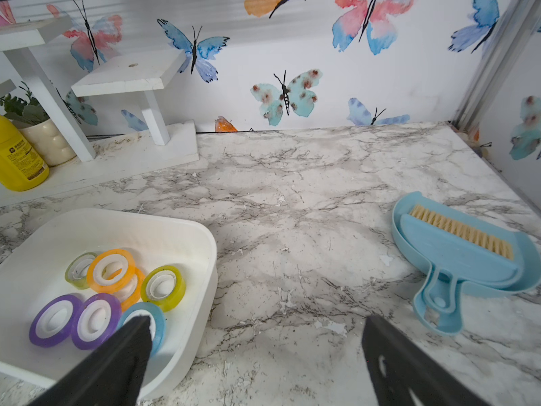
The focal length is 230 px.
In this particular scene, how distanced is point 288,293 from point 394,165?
0.29 m

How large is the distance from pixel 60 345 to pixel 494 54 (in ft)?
2.53

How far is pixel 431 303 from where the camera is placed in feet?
0.74

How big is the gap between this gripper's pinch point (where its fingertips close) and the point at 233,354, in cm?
16.4

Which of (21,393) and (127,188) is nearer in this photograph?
(21,393)

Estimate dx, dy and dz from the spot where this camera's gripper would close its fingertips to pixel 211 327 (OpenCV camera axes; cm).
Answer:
(-5.8, 7.7, 14.9)

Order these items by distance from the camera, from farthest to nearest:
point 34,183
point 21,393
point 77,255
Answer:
1. point 34,183
2. point 77,255
3. point 21,393

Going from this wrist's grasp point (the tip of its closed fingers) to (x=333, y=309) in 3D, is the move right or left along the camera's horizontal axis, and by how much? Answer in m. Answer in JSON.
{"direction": "right", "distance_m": 0.076}

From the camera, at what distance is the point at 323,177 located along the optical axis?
0.40 m

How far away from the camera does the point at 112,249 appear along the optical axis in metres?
0.29

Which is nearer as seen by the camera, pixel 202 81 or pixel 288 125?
pixel 202 81

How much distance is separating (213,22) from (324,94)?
25.4 cm

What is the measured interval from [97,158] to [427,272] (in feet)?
1.92

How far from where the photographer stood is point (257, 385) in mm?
212

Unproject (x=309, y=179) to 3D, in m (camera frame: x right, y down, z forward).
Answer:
(0.065, -0.037, 0.399)

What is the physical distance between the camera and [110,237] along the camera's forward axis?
306 mm

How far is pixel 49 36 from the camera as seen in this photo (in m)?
0.28

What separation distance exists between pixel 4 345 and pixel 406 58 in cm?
70.8

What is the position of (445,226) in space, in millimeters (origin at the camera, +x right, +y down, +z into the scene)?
(219, 28, 309)

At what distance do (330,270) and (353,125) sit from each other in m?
0.36

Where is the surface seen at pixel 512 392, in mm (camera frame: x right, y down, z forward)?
(203, 149, 212)

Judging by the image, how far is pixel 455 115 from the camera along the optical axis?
0.52m

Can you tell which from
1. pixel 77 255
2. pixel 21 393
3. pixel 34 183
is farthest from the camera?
pixel 34 183

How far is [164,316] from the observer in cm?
25.2

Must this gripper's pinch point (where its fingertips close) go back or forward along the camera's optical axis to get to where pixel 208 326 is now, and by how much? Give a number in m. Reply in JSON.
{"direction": "forward", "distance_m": 0.150}

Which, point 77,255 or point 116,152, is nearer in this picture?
point 77,255

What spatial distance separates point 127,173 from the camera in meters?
0.42
